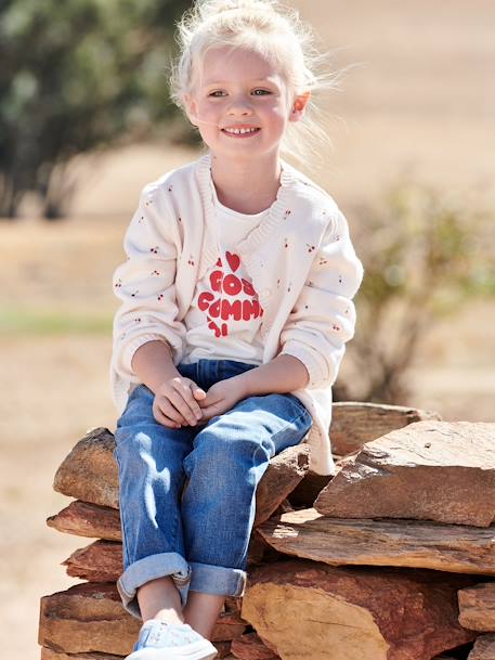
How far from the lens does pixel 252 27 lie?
5.07m

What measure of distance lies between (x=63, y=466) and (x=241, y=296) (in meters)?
0.68

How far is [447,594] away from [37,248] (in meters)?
20.0

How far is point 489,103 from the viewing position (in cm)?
6000

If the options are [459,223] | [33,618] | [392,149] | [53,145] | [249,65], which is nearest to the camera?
[249,65]

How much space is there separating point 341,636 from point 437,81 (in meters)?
62.2

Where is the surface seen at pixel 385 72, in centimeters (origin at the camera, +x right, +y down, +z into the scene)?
(478, -895, 6760)

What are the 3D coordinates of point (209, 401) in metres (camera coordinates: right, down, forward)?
(-0.09, 0.18, 4.85)

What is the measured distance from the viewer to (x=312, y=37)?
5.43 meters

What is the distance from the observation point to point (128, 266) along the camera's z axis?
17.1ft

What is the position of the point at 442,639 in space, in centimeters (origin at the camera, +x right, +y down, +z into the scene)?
(48, 76, 476)

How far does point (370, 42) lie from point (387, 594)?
70.9 metres

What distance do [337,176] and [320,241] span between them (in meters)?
2.16

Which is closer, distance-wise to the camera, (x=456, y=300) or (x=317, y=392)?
(x=317, y=392)

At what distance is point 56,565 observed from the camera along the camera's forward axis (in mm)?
9822

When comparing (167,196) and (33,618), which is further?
(33,618)

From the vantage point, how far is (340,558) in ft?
15.2

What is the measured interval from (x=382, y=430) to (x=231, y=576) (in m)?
1.89

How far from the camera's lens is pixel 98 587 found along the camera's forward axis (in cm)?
524

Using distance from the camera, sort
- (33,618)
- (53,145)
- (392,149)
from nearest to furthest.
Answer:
(33,618) → (53,145) → (392,149)

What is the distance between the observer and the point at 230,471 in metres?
4.51

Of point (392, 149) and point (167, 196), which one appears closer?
point (167, 196)

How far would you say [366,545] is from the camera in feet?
15.3
